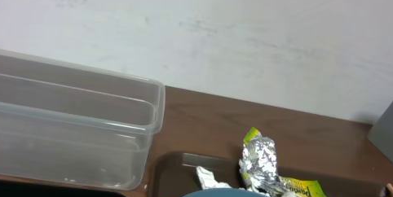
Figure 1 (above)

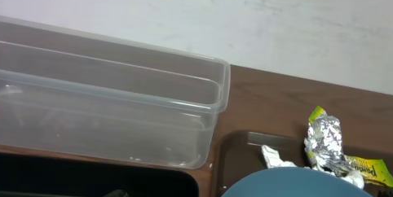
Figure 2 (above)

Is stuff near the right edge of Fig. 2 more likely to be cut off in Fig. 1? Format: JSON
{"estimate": "no"}
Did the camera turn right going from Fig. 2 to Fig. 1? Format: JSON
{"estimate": "yes"}
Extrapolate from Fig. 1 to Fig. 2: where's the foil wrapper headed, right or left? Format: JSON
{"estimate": "right"}
